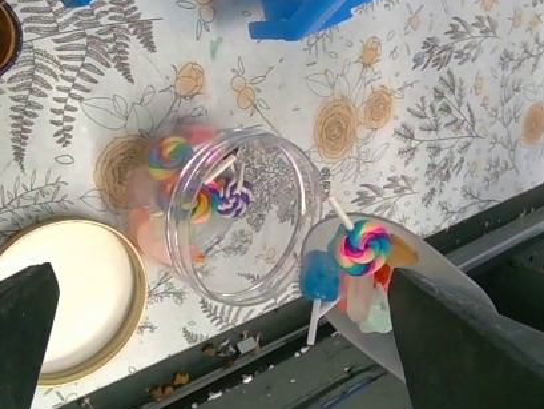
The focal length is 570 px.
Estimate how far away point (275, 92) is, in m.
0.335
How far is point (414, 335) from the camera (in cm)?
12.8
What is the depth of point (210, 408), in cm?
36.4
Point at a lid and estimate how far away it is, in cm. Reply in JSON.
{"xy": [92, 256], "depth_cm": 28.6}
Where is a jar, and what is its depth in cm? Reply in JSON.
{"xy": [221, 229], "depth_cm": 33.4}
